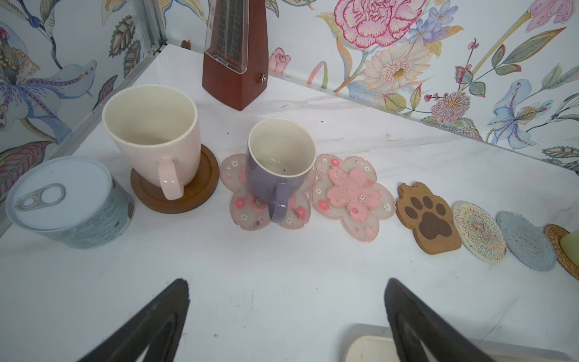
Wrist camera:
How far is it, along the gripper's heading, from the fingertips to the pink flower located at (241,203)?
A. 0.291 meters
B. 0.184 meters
B
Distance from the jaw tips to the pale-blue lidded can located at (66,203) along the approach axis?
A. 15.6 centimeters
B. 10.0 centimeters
B
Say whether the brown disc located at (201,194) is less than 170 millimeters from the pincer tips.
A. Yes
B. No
B
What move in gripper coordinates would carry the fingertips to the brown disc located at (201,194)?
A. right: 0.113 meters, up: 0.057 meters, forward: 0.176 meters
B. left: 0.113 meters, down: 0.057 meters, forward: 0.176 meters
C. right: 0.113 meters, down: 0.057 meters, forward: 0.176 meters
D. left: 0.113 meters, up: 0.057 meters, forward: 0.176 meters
B
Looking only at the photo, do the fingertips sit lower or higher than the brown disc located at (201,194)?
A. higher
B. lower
B
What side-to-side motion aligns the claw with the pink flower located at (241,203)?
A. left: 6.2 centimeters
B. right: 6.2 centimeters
A
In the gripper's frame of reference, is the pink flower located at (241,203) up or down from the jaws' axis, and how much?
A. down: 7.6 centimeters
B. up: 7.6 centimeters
A
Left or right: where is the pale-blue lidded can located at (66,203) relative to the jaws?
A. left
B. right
A
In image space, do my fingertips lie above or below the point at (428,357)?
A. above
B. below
A
